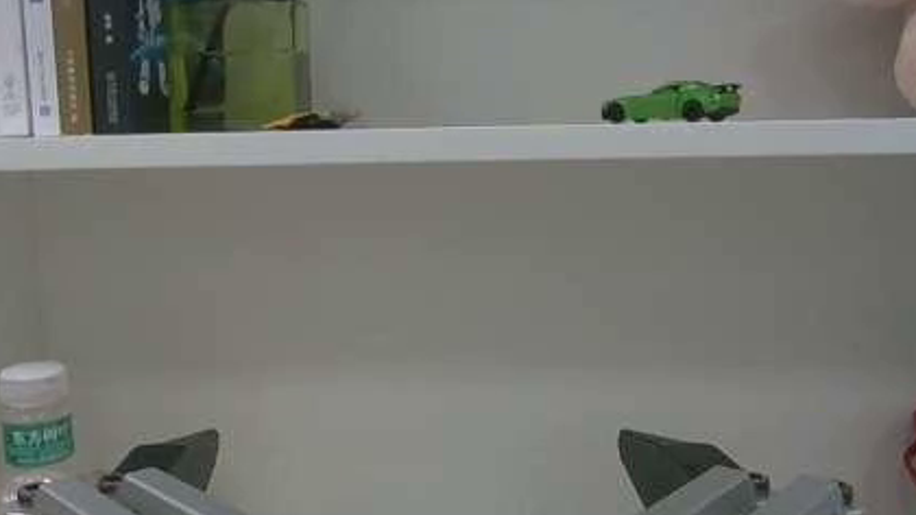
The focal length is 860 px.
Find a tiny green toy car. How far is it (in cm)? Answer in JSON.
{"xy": [675, 105], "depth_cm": 49.8}
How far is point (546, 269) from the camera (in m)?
0.697
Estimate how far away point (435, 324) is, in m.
0.711
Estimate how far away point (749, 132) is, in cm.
44.2
